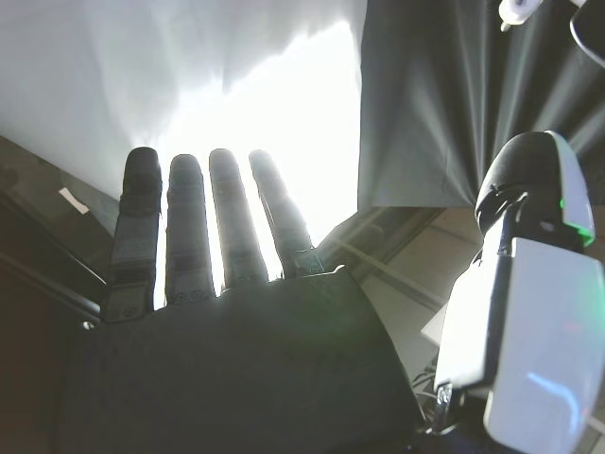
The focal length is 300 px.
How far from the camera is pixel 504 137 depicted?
91.2 cm
